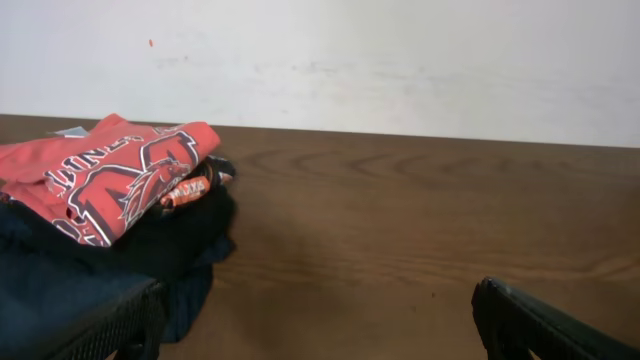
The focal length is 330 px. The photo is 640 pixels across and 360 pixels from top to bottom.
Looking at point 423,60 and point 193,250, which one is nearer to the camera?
point 193,250

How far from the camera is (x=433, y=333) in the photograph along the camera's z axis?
43.7cm

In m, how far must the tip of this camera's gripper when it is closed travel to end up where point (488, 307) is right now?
0.047

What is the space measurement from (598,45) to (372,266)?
594mm

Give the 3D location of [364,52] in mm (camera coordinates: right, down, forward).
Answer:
(75, -231, 581)

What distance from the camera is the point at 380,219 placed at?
0.558 m

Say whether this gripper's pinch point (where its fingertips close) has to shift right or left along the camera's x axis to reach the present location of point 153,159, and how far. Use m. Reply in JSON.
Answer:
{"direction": "left", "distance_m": 0.182}

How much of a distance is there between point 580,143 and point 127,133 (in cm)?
95.2

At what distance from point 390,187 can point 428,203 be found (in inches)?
2.94

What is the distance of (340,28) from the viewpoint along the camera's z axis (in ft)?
1.799

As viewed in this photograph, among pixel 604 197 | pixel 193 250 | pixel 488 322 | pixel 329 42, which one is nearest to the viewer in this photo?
pixel 488 322

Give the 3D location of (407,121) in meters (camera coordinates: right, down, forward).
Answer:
(0.182, -0.128, 0.698)

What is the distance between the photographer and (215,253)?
42.7 centimetres

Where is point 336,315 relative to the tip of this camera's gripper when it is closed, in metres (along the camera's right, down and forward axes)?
(0.020, 0.148, 0.343)

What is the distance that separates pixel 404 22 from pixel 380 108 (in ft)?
0.562

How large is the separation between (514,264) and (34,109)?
915mm

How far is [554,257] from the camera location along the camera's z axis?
550 mm

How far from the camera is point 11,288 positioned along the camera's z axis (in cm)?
32.6

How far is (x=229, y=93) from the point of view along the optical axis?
62.3 cm

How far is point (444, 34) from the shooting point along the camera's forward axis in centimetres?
56.7

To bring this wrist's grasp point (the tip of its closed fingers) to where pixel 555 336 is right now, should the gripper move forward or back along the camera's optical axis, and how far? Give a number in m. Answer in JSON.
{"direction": "back", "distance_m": 0.031}

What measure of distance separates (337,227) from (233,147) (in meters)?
0.263

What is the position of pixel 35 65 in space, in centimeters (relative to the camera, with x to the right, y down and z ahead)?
(-49.7, -20.0, 55.7)

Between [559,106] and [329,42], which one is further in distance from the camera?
[559,106]

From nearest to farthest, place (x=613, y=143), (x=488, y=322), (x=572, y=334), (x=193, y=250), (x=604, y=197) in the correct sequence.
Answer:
(x=572, y=334) < (x=488, y=322) < (x=193, y=250) < (x=604, y=197) < (x=613, y=143)

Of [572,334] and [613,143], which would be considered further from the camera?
[613,143]

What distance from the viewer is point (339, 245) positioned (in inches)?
20.21
